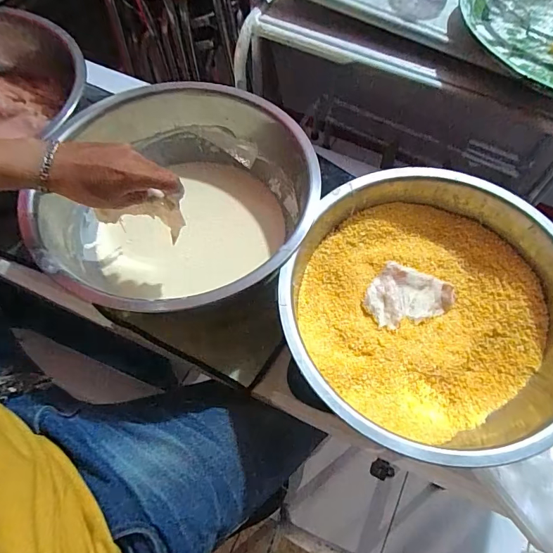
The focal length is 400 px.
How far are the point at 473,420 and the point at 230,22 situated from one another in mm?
994

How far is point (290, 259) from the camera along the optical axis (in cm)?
45.5

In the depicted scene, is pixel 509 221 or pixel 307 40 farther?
pixel 307 40

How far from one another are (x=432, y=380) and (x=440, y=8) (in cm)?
58.4

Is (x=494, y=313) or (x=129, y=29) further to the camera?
(x=129, y=29)

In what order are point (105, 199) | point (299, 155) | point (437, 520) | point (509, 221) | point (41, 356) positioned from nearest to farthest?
point (105, 199), point (509, 221), point (299, 155), point (41, 356), point (437, 520)

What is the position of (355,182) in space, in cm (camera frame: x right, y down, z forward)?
(10.6, -12.3, 51.7)

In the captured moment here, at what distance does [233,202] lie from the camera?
0.637m

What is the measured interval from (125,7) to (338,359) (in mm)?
952

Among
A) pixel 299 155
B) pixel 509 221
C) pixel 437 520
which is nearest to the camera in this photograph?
pixel 509 221

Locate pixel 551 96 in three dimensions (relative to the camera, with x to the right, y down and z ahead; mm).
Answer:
(370, -242, 511)

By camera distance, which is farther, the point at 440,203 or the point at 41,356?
the point at 41,356

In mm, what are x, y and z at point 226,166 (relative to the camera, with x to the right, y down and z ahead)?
(-80, -184, 683)

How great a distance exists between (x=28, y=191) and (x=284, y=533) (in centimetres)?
52.1

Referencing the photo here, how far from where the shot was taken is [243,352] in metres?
0.534

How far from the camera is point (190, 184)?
0.662 m

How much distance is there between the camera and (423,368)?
468 mm

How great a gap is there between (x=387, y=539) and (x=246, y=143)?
0.892 metres

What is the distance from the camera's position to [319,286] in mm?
518

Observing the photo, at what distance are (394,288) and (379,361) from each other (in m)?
0.102

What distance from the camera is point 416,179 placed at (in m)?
0.525

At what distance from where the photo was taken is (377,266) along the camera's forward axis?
53.2 centimetres

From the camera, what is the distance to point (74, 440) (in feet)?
1.415
